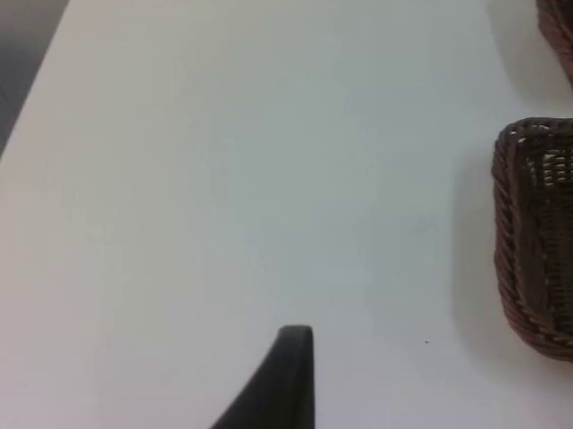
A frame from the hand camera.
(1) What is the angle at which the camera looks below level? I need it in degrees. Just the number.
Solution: 51
